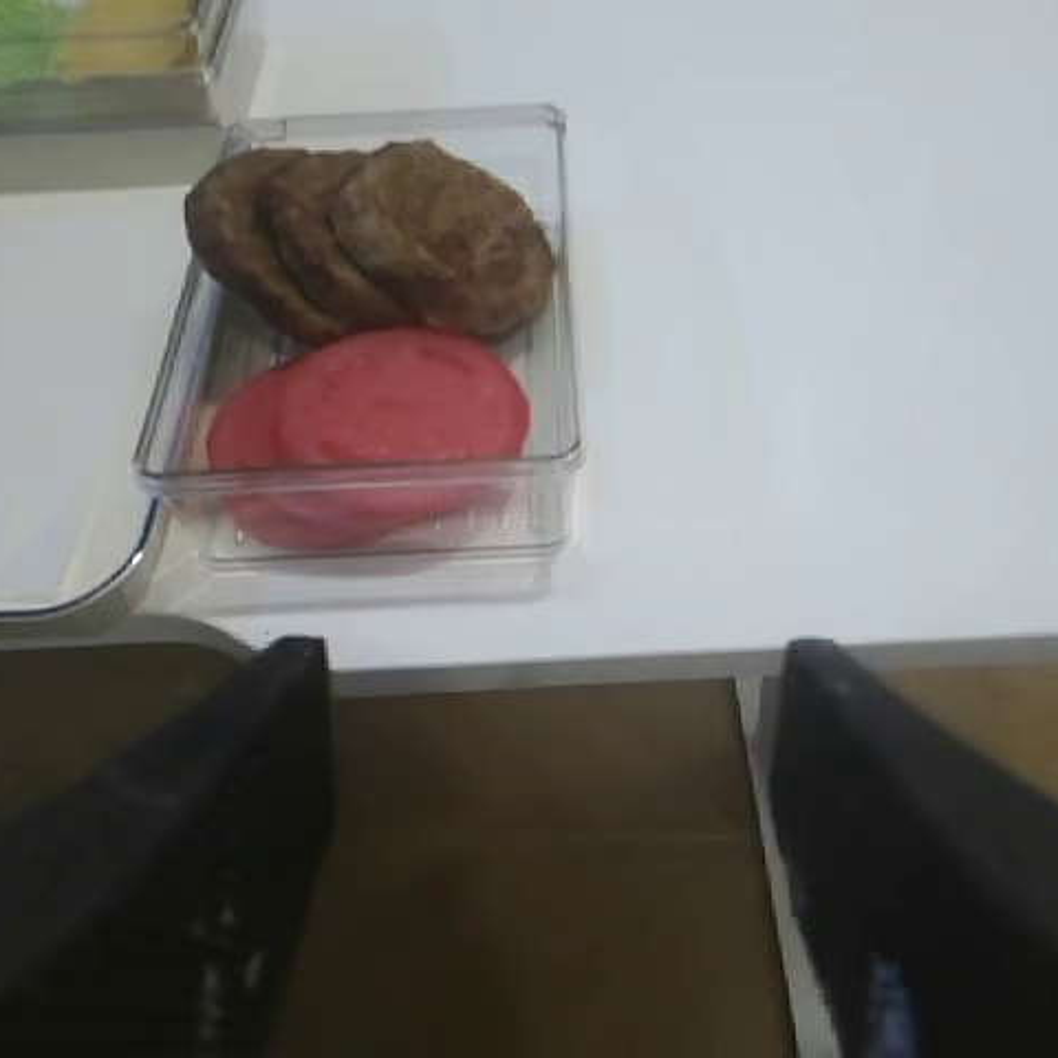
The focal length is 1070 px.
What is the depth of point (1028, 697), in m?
1.220
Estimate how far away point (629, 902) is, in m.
1.075
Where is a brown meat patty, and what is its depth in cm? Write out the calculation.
Pixel: (430, 225)
Opposite edges: (354, 172), (541, 305)
Apparent span = √((541 − 354)² + (305 − 172)²) = 229 px
True span ≈ 8.1 cm
Depth = focal length × true span / apparent span = 1070 × 8.1 / 229 = 37.8 cm
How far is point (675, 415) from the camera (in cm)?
39.4
